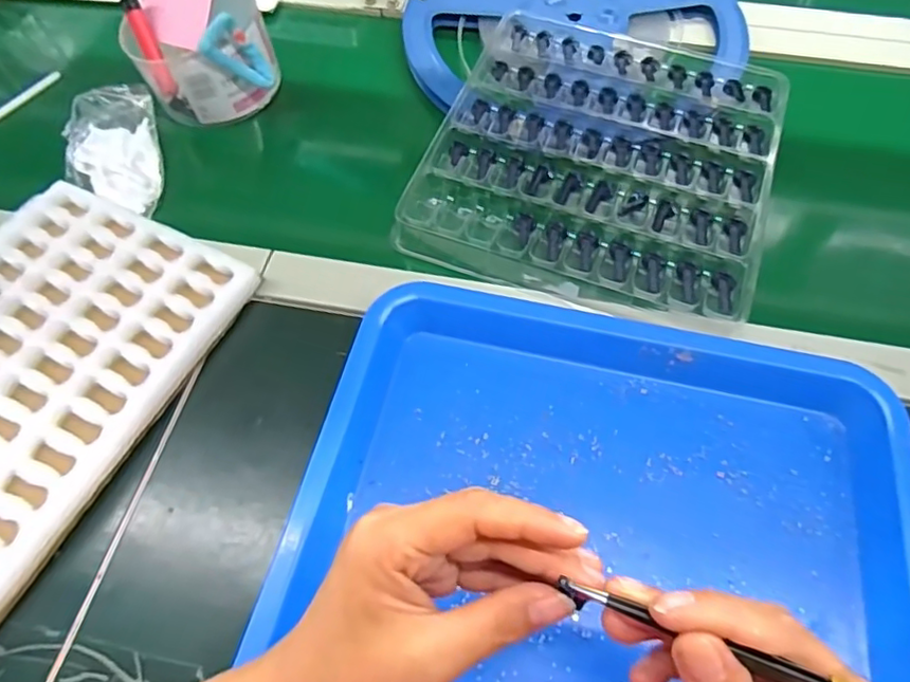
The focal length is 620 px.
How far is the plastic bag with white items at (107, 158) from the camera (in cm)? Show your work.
Edge pixels: (141, 85), (141, 215)
Physical size ~ 10.6 cm
Size in pixels = 215 - 85 = 130 px
Distance = focal length * physical size / size in pixels = 620 * 10.6 / 130 = 50.6 cm
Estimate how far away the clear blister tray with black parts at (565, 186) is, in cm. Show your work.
Edge pixels: (396, 206), (758, 274)
Physical size ~ 29.4 cm
Size in pixels = sqrt((758 - 396)**2 + (274 - 206)**2) = 368 px
Distance = focal length * physical size / size in pixels = 620 * 29.4 / 368 = 49.5 cm
